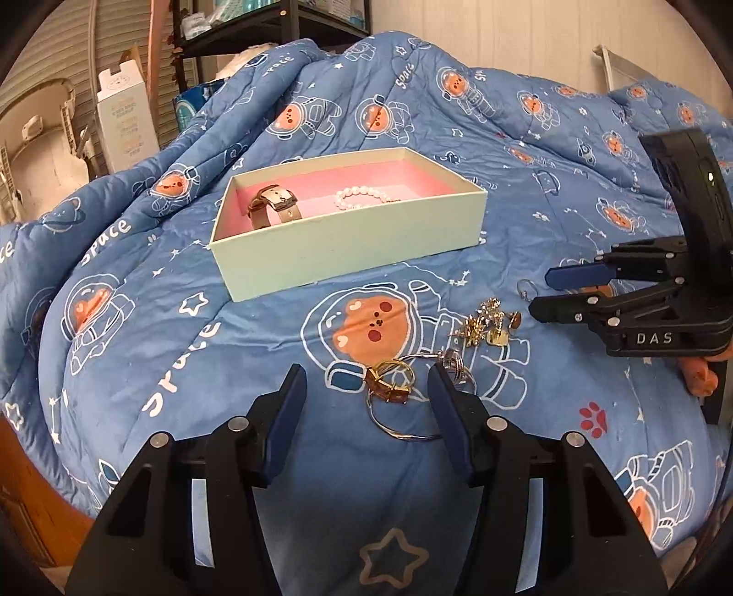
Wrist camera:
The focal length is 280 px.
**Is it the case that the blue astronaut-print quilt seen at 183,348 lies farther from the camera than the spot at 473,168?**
no

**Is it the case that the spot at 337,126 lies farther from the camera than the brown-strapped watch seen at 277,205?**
yes

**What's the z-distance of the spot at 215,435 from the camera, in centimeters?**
6.6 cm

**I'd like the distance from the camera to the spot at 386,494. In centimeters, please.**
8.6 cm

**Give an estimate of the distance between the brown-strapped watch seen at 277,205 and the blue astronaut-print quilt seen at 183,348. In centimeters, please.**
10.8 cm

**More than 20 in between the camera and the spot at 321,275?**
no

